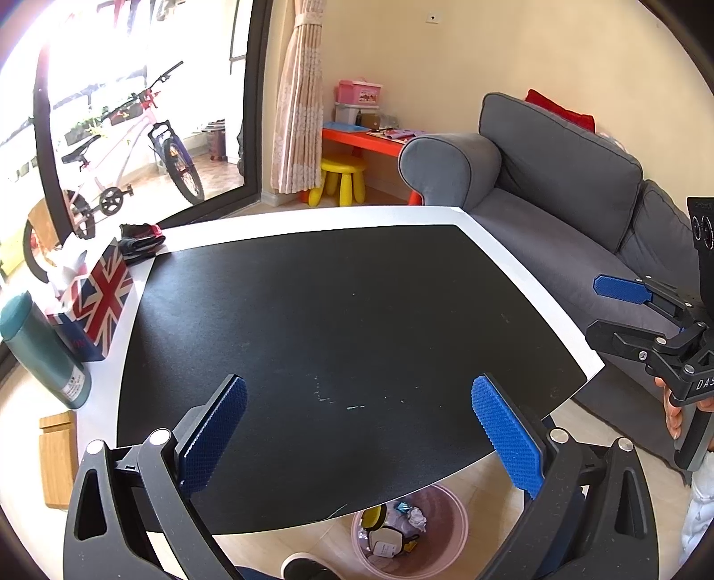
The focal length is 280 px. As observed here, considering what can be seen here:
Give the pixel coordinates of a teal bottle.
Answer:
[41,353]

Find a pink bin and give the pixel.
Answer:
(439, 542)

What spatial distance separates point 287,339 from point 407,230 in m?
0.346

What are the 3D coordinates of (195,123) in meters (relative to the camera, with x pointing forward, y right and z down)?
(1.099, -0.935, -1.023)

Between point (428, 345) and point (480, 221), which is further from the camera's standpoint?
point (480, 221)

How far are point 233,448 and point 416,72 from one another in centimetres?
178.0

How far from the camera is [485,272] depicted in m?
0.472

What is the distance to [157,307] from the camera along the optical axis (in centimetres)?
31.7

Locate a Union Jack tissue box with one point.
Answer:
(95, 303)

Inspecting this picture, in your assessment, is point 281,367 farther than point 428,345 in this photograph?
No

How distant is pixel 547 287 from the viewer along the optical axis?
602 millimetres

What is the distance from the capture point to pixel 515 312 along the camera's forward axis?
404 millimetres

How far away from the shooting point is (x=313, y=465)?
218 mm

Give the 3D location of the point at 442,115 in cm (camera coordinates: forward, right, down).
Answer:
(121.5, 45.9, -104.6)

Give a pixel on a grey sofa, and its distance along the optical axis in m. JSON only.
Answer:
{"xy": [566, 178], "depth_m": 0.782}

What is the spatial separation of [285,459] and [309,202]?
149.5 centimetres

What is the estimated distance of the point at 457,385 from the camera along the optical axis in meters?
0.297

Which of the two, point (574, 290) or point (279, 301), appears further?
point (574, 290)

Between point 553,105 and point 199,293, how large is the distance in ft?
4.908

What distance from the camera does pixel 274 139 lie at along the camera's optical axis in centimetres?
118.6

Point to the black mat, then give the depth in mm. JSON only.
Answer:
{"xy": [338, 320], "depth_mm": 348}

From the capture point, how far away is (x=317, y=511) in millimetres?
186
